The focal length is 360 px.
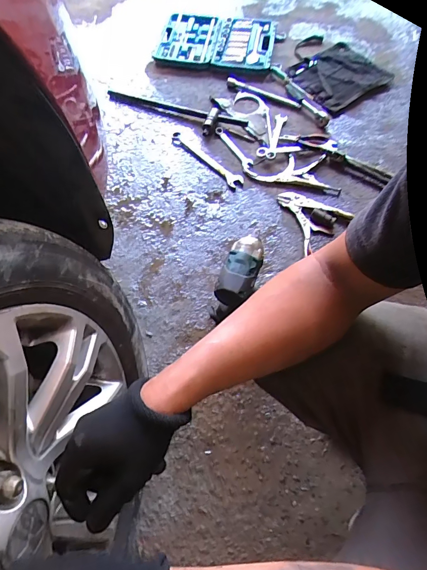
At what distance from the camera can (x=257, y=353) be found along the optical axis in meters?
0.35

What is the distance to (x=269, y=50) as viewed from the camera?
112.8cm

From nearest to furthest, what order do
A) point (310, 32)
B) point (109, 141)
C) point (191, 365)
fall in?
point (191, 365) < point (109, 141) < point (310, 32)

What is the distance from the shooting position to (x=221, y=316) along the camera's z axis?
2.434 feet

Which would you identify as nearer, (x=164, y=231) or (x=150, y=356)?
(x=150, y=356)

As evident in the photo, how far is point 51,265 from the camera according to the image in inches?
13.11

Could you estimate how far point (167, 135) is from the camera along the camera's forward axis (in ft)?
3.41

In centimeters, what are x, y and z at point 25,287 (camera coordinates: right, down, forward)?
(-16.0, 0.2, 30.9)

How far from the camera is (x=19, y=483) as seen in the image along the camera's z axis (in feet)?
1.05

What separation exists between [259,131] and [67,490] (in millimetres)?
972

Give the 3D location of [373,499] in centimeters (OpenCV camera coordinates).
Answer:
(16.1, 21.5, 36.5)

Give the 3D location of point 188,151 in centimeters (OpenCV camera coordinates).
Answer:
(-7.0, -37.6, 102.1)

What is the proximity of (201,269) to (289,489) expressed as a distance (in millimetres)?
483

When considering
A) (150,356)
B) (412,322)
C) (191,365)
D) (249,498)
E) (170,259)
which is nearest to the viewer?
(191,365)

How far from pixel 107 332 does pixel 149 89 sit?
37.17 inches

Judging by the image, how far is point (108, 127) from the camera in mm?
1055

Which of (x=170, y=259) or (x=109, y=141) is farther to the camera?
(x=109, y=141)

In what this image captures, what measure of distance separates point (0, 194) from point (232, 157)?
0.74 metres

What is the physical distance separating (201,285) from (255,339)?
48.9 centimetres

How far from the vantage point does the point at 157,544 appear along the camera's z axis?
2.071 ft

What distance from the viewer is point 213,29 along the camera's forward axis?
45.70 inches

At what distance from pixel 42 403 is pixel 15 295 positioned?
131mm

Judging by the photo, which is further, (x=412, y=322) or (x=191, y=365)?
(x=412, y=322)
